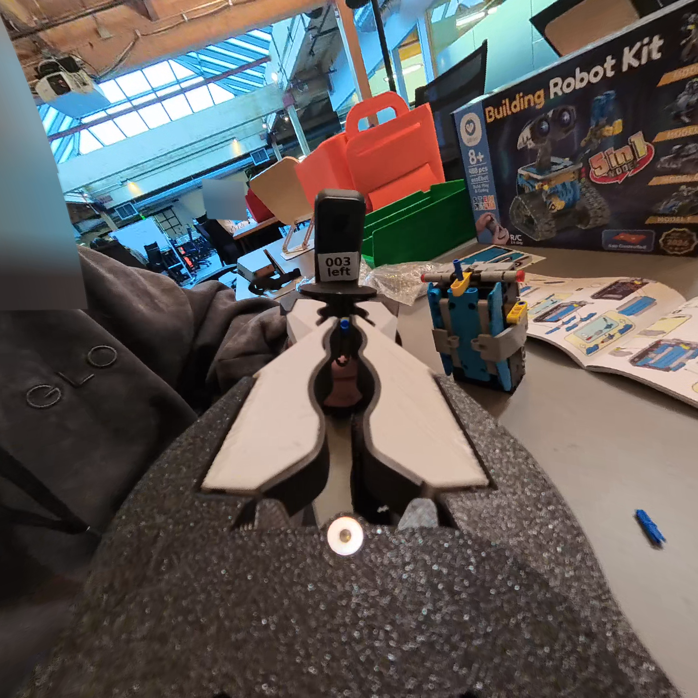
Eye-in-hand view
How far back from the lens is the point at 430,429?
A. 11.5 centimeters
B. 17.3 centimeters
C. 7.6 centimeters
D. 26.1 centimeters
C

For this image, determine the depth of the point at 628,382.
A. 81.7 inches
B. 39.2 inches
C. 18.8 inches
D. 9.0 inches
D

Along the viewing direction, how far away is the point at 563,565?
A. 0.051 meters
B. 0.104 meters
A

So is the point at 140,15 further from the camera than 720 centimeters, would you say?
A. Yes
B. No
B

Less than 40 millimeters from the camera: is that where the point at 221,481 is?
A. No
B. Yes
A

